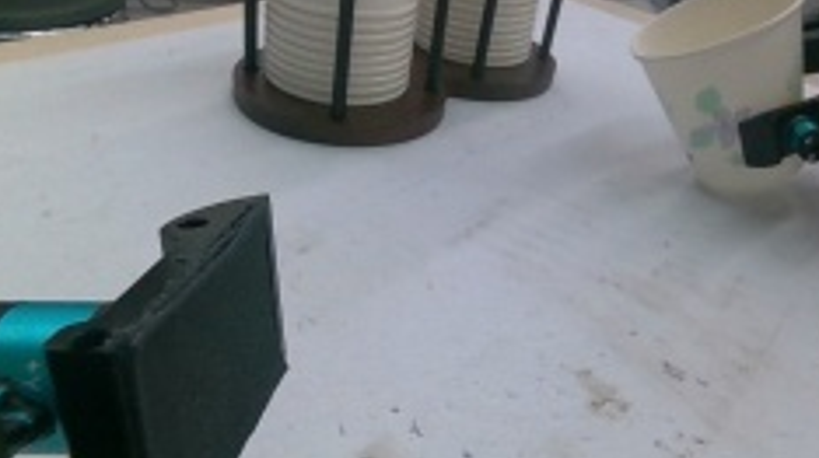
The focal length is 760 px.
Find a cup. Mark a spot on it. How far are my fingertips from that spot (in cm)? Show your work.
Where the fingertips would meet: at (558, 284), depth: about 11.4 cm
Cup: at (719, 50), depth: about 32.7 cm
Forward = object depth - fingertip depth = 32.7 - 11.4 = 21.3 cm
Right of the fingertips: about 8.7 cm
Down from the fingertips: about -8.7 cm
Straight-line distance = sqrt(forward^2 + right^2 + down^2) = sqrt(21.3^2 + 8.7^2 + (-8.7)^2) = 24.6 cm
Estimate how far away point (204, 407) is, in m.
0.08
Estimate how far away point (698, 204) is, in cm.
36.7
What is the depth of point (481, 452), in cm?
21.2
